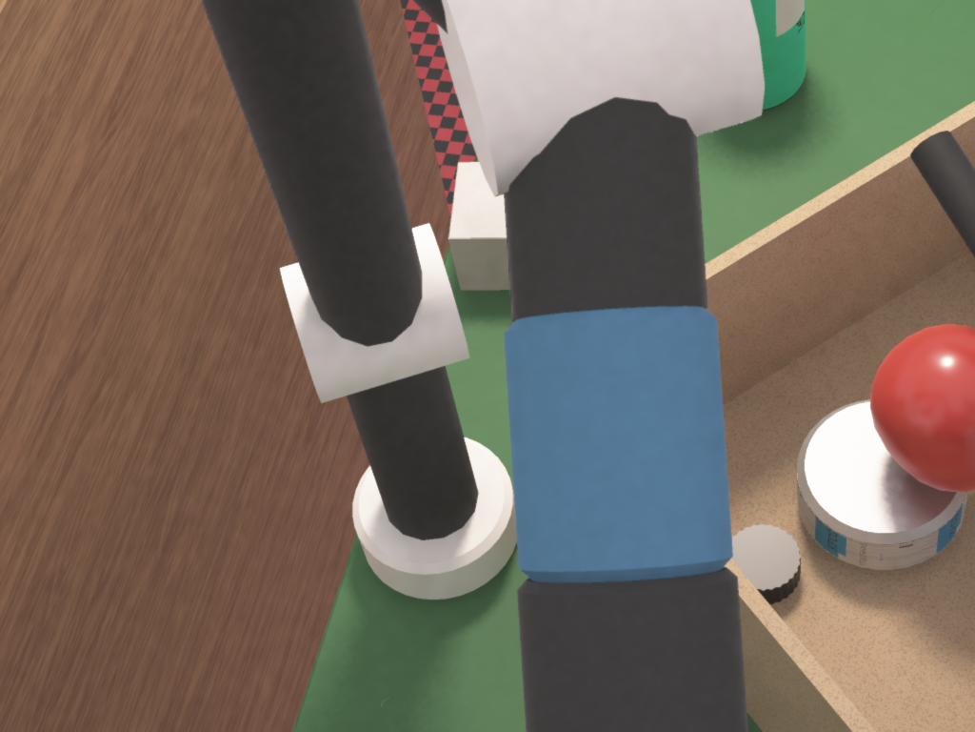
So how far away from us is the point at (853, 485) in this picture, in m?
0.999 m or so.
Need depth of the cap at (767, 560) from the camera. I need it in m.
The depth is 1.003 m.
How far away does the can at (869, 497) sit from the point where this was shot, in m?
Roughly 0.994 m from the viewpoint.
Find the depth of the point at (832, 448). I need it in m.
It's roughly 1.012 m from the lens.
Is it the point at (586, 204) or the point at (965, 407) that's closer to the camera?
The nearer one is the point at (586, 204).
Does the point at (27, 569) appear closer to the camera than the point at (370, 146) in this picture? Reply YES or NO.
NO.
